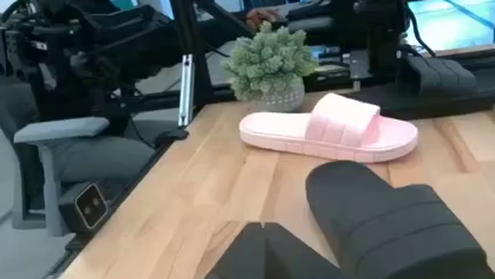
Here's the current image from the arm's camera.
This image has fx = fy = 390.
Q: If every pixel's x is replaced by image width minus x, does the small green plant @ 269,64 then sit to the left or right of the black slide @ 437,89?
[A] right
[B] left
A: A
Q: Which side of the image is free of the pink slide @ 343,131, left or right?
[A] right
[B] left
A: B
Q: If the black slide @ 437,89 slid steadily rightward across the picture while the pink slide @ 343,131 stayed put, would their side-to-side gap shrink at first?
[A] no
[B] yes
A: A
